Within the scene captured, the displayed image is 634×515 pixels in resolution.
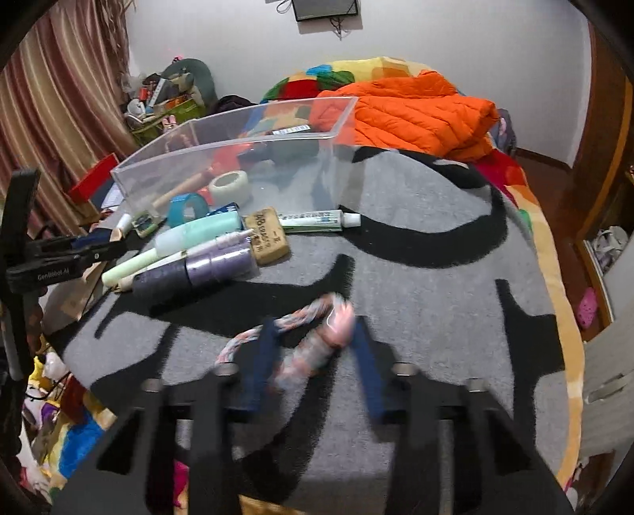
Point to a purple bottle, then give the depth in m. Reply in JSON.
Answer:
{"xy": [206, 270], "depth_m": 0.146}

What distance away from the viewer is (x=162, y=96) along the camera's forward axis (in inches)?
49.73

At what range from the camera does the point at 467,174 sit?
0.198 metres

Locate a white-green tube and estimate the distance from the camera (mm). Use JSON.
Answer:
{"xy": [317, 218], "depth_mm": 174}

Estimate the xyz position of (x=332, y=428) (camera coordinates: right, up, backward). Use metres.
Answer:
(0.010, -0.074, -0.091)

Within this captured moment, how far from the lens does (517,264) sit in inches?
5.32

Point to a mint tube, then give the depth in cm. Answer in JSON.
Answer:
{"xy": [198, 233], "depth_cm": 16.7}

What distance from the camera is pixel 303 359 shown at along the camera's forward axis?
11.1 centimetres

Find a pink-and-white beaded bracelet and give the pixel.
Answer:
[313, 348]

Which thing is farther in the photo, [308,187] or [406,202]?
[406,202]

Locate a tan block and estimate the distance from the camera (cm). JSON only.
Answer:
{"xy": [265, 237], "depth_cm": 16.6}

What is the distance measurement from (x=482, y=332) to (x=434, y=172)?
6.41 inches

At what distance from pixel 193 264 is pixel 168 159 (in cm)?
11.1

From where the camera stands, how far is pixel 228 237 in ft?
0.525

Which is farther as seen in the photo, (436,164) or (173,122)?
(173,122)

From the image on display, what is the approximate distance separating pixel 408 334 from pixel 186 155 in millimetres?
208

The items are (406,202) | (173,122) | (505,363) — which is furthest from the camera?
(173,122)

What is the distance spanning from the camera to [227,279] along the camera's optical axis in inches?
6.25

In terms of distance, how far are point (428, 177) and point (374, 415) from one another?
0.211 m

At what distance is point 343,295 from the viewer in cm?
14.2

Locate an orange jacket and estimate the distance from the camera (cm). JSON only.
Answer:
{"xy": [416, 111], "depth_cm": 40.7}

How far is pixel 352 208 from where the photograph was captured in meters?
0.202

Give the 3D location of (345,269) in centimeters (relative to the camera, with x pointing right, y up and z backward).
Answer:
(2.2, -0.4, -15.6)
